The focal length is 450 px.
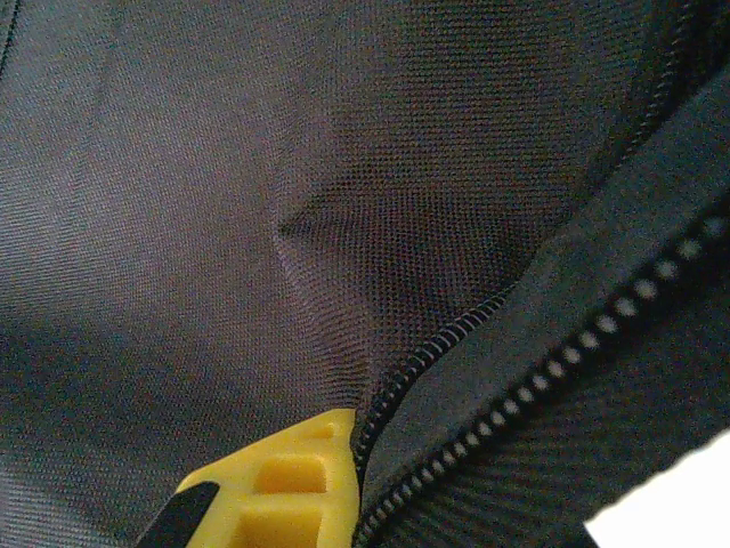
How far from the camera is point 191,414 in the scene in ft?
0.492

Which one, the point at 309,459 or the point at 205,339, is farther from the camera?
the point at 205,339

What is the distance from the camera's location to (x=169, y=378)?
0.510 ft

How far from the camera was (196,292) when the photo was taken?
159 millimetres

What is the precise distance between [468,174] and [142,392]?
133 mm

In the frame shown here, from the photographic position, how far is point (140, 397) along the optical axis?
155 millimetres

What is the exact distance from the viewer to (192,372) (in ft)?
0.507

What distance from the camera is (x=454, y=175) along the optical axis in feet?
0.447

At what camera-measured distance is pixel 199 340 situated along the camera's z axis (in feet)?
0.513

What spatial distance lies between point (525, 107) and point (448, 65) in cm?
2.7

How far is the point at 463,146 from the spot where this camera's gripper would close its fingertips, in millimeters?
90

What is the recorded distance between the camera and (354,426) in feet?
0.273

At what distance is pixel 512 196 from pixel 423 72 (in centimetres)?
4.9

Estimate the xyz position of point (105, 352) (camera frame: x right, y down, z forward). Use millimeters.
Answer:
(-94, 29, 163)

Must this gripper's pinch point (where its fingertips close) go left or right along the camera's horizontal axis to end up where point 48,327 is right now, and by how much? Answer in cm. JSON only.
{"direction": "left", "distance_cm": 12.3}

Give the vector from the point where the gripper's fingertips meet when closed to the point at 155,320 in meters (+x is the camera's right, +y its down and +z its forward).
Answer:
(-0.076, -0.017, 0.067)

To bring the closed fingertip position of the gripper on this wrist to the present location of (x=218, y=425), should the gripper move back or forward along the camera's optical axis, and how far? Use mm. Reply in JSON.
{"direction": "forward", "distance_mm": 54}

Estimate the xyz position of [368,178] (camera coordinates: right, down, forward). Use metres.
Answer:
(0.002, -0.029, 0.141)

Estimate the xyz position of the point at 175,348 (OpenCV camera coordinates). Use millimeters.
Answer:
(-66, 27, 157)

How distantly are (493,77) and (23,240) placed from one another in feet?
0.618

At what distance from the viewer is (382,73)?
0.145 m

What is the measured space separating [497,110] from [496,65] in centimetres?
1.5

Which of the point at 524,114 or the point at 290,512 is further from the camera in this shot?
the point at 524,114

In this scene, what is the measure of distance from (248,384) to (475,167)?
0.101 meters

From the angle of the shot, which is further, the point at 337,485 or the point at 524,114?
the point at 524,114
